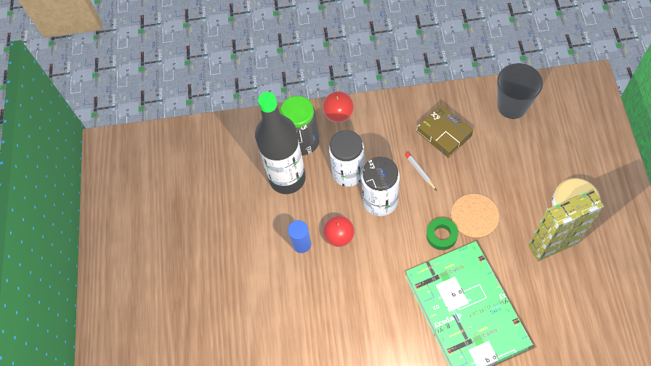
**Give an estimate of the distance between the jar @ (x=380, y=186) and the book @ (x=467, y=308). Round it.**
About 1 ft

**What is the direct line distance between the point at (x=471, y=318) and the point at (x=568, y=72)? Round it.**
About 2 ft

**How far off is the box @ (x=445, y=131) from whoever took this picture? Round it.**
About 5 ft

